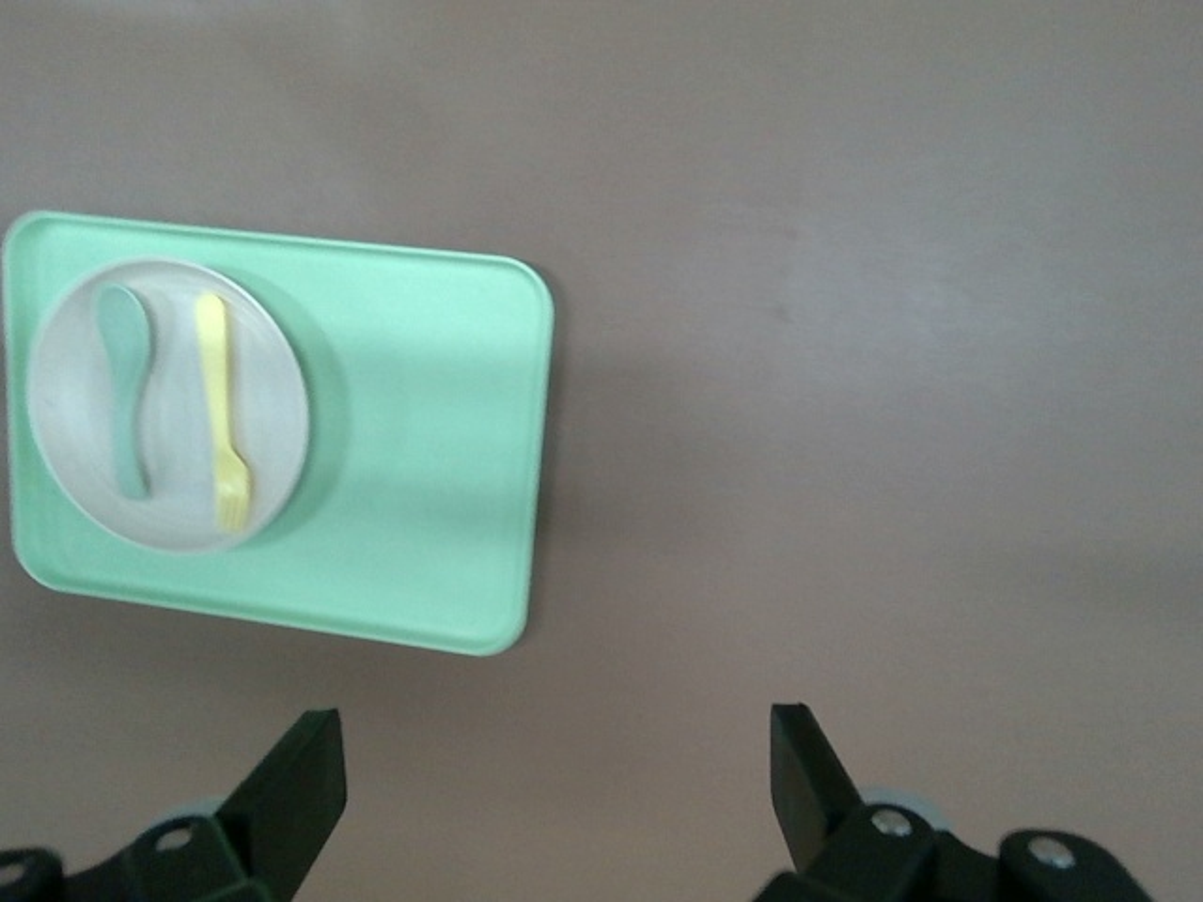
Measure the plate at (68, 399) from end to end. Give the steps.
Actual size ≈ 19.8 cm
Opposite edges: (167, 260), (167, 549)
Size in the image = 549 − 260 = 289 px
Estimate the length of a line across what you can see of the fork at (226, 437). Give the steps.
Actual size ≈ 16.0 cm
Opposite edges: (211, 293), (237, 530)
Size in the image = √((237 − 211)² + (530 − 293)²) = 238 px
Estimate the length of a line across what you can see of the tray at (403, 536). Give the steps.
Actual size ≈ 26.8 cm
Opposite edges: (246, 618), (284, 236)
Size in the image = √((284 − 246)² + (618 − 236)²) = 384 px
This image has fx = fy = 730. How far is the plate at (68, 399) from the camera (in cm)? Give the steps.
Depth = focal length × actual size ÷ size in the image = 730 × 19.8 ÷ 289 = 50.0 cm
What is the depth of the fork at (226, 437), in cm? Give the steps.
Depth = focal length × actual size ÷ size in the image = 730 × 16.0 ÷ 238 = 49.1 cm
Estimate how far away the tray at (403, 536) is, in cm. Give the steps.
Depth = focal length × actual size ÷ size in the image = 730 × 26.8 ÷ 384 = 50.9 cm
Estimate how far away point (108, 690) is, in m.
0.546
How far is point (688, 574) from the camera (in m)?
0.481
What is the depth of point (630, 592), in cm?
48.7
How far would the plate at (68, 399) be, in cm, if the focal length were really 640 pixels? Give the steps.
Depth = focal length × actual size ÷ size in the image = 640 × 19.8 ÷ 289 = 43.8 cm
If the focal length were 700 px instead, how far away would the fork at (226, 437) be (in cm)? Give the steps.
Depth = focal length × actual size ÷ size in the image = 700 × 16.0 ÷ 238 = 47.1 cm
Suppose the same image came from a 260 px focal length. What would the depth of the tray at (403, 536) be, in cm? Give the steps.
Depth = focal length × actual size ÷ size in the image = 260 × 26.8 ÷ 384 = 18.1 cm
